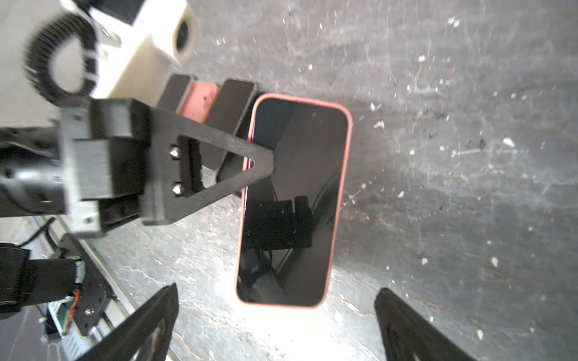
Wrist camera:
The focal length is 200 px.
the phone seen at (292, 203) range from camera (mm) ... 153
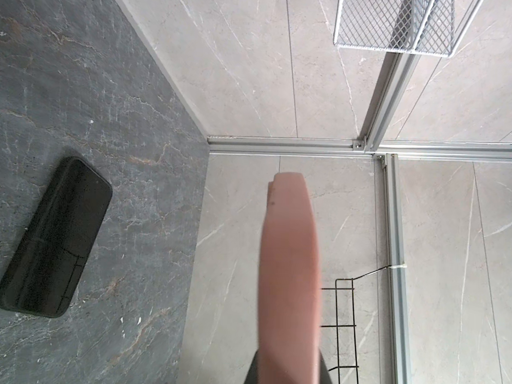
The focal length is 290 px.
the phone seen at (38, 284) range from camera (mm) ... 277
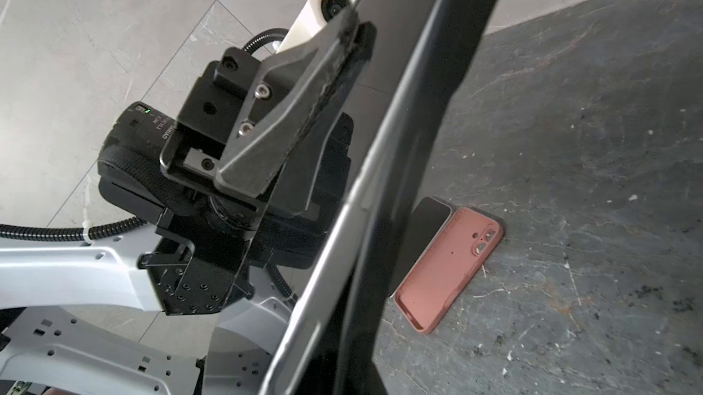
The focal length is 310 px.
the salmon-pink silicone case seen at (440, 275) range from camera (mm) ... 377
